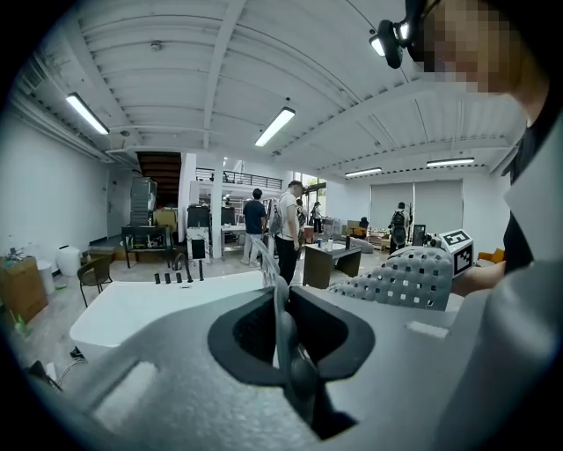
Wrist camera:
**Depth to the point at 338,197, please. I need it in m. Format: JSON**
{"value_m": 4.77}

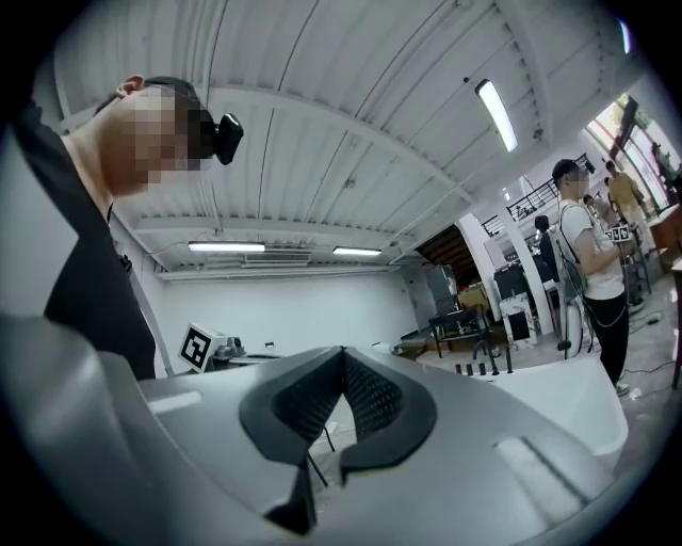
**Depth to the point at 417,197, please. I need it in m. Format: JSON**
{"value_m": 2.45}

